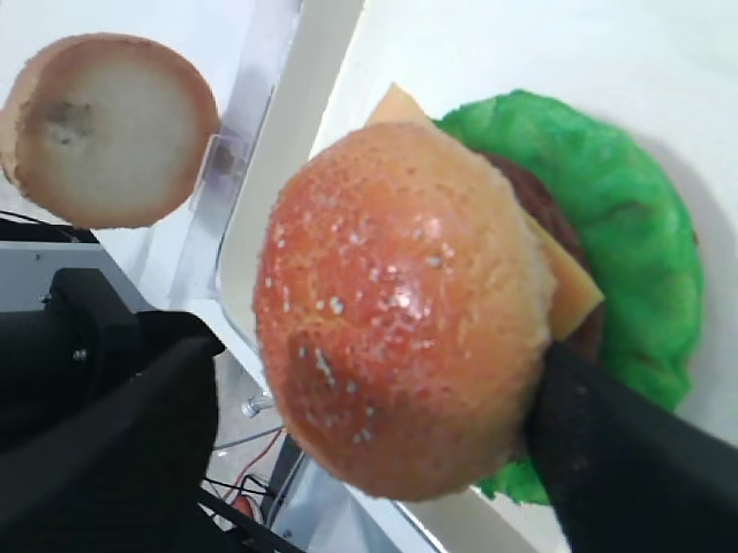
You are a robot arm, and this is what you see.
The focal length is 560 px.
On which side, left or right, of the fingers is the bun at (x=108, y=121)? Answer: left
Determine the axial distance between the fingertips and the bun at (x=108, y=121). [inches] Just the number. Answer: 6.1
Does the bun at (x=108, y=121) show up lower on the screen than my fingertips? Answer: no
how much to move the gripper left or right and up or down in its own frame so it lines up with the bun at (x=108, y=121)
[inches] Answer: 4.6 left, 1.3 up
